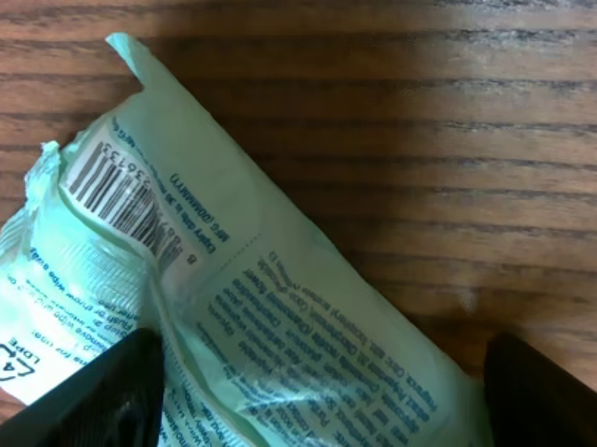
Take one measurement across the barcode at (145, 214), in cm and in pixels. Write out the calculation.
Physical span ≈ 2.2 cm
Edge pixels: (84, 165), (182, 243)
Span in the image = √((182 - 84)² + (243 - 165)²) = 125 px
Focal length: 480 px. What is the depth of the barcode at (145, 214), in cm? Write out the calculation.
Depth = focal length · physical span / span in the image = 480 · 2.2 / 125 = 8.4 cm
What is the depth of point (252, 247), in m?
0.078
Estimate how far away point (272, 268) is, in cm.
7.8
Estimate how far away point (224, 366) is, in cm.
7.9
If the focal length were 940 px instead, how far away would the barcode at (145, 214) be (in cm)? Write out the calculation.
Depth = focal length · physical span / span in the image = 940 · 2.2 / 125 = 16.5 cm
